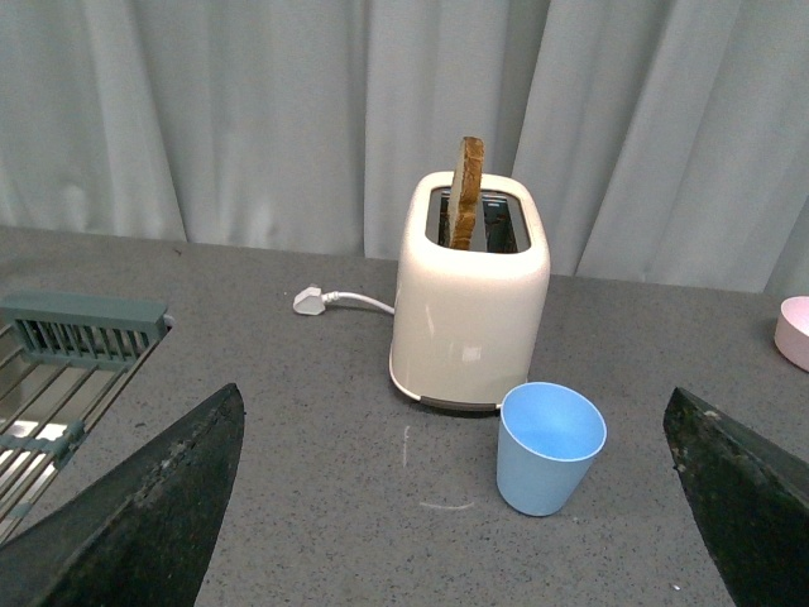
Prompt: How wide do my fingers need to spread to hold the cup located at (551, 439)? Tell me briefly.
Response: Maybe 7.3cm.

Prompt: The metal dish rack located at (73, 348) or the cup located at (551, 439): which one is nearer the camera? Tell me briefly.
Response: Closer: the cup

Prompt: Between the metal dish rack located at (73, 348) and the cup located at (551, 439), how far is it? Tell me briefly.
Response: About 55.8cm.

